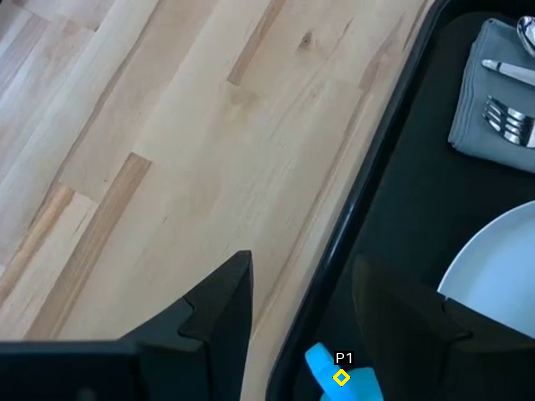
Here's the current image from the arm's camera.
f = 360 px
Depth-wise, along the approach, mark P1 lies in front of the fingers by 0.07 m.
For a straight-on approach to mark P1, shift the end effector 0.03 m right and 0.11 m down.
